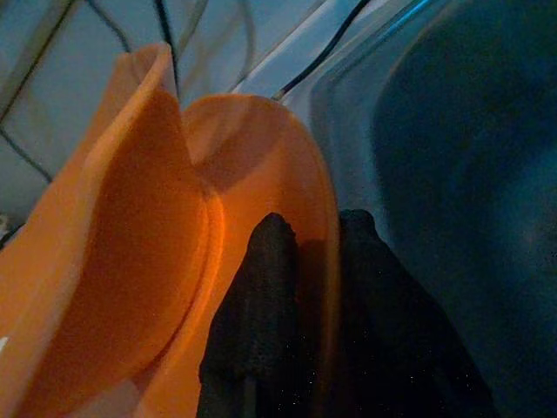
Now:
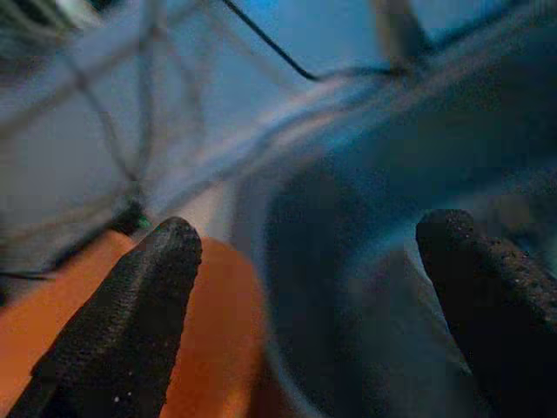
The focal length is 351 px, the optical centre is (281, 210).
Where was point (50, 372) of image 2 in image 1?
on the gripper
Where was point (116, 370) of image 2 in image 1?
on the gripper
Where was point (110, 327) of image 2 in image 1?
on the gripper
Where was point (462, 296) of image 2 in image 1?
on the gripper
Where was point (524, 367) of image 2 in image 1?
on the gripper
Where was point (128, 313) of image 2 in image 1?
on the gripper
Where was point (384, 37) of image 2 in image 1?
out of view
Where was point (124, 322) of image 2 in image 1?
on the gripper
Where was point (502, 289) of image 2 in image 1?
on the gripper
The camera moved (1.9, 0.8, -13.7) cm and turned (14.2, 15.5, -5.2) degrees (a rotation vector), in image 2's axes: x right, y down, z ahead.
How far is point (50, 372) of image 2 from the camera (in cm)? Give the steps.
In image 1: it moves with the camera, so can't triangulate
Depth ~ 5.3 cm
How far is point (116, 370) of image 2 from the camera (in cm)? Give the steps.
In image 1: it moves with the camera, so can't triangulate
Depth ~ 5.8 cm
